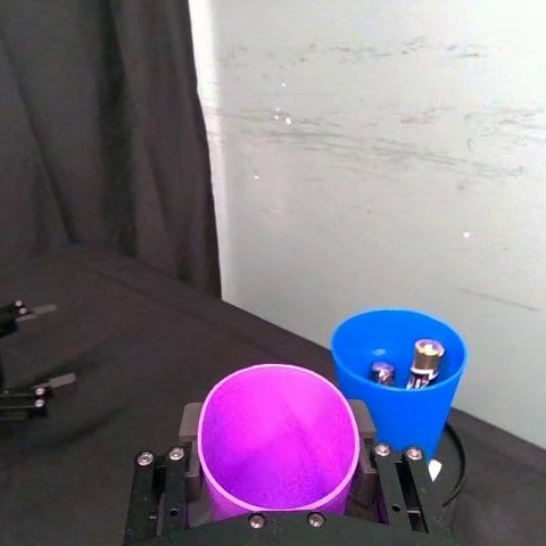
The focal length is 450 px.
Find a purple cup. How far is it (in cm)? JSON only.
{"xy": [279, 432], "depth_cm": 17.0}
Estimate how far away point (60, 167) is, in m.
0.777
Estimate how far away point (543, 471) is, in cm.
34.8
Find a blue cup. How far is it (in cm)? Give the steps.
Location: (410, 418)
Opposite edges: (333, 355), (452, 396)
Size in pixels = sqrt((452 - 333)^2 + (396 - 355)^2) = 126 px
Real size ≈ 5.8 cm
Distance = focal length * real size / size in pixels = 450 * 5.8 / 126 = 20.7 cm
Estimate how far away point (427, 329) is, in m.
0.235
